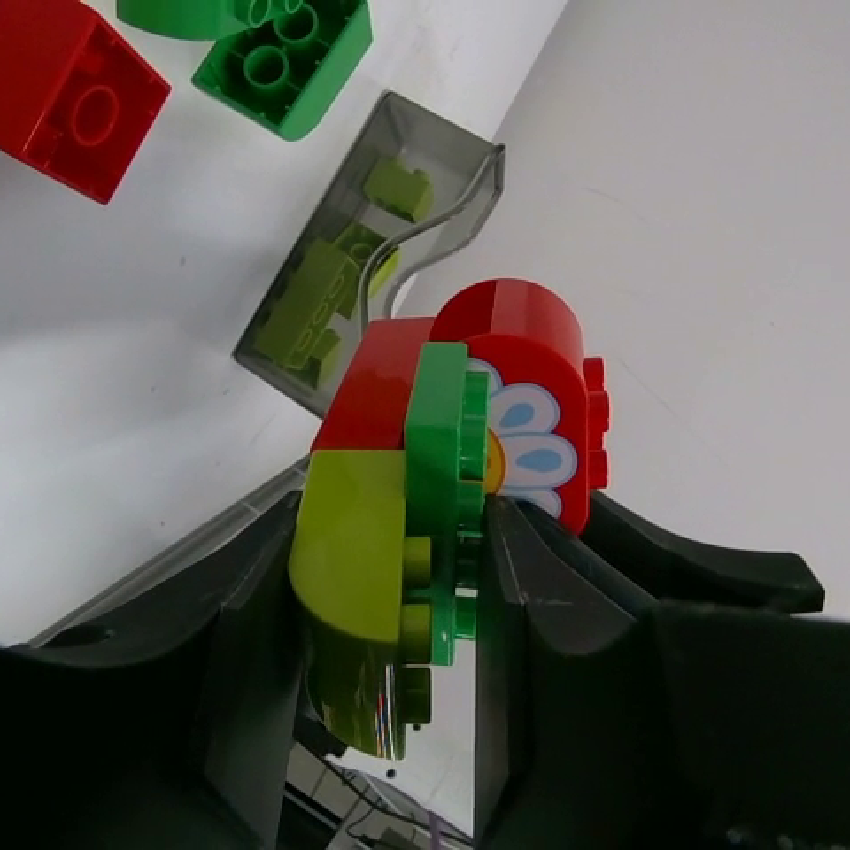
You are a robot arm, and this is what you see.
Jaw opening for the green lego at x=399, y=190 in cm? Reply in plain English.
It measures about 2 cm.
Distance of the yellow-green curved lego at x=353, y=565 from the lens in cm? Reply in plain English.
Looks like 11 cm.
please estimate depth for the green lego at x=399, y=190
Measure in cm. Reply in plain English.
Around 37 cm.
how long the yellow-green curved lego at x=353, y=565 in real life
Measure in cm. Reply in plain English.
I'd guess 5 cm.
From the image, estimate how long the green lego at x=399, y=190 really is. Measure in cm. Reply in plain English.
around 4 cm
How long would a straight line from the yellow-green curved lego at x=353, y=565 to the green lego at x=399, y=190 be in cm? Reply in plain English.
Around 30 cm, point to point.
